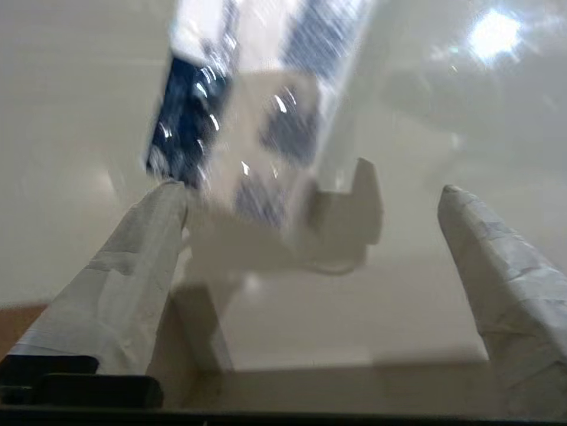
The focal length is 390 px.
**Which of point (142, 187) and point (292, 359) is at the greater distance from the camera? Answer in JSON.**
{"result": "point (292, 359)"}

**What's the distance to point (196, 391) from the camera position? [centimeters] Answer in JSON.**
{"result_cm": 54.0}

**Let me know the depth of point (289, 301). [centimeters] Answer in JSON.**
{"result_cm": 50.1}

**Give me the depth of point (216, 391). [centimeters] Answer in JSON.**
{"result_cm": 53.9}

